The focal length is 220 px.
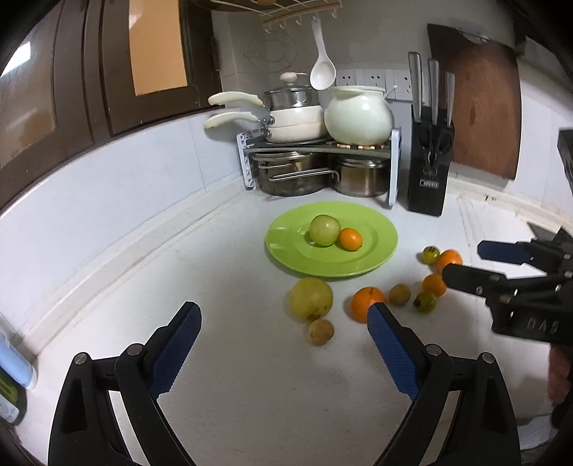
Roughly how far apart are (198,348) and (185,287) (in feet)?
0.393

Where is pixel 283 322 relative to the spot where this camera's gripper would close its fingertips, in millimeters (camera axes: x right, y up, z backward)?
(0, -59, -118)

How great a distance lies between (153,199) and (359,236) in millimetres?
413

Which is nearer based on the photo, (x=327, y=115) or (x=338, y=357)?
(x=338, y=357)

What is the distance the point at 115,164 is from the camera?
0.313 m

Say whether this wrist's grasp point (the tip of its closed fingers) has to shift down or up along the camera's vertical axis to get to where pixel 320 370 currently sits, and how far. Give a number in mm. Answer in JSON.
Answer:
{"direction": "down", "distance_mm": 92}

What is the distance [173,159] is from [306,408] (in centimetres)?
50.5

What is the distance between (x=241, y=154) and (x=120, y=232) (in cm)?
36.1

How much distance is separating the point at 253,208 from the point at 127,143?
12.96 inches

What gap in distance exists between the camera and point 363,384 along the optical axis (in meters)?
0.171

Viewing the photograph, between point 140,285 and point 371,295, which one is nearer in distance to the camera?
point 371,295

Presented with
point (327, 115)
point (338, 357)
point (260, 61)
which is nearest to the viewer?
point (338, 357)

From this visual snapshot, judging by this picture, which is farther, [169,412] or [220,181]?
[220,181]

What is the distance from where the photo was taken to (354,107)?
352 millimetres

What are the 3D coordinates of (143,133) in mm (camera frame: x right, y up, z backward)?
(-288, 225, -342)

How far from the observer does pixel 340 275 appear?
0.899ft

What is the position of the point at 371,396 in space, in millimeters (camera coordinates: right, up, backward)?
(82, -144, -158)

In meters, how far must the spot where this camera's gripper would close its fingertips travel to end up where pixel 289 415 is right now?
0.125

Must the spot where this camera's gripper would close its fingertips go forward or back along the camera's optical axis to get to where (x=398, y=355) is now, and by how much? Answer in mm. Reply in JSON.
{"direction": "back", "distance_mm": 60}

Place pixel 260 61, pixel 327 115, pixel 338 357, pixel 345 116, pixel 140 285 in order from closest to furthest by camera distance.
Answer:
pixel 338 357, pixel 140 285, pixel 345 116, pixel 327 115, pixel 260 61

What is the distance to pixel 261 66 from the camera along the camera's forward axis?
47.6 cm

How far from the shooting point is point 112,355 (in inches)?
8.20

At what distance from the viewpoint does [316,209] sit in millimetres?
441

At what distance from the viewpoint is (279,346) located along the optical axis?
222 mm

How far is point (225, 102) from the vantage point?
0.419m

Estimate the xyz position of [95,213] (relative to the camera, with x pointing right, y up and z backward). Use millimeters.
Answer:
(-357, 56, -301)

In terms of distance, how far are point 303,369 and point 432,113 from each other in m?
0.447
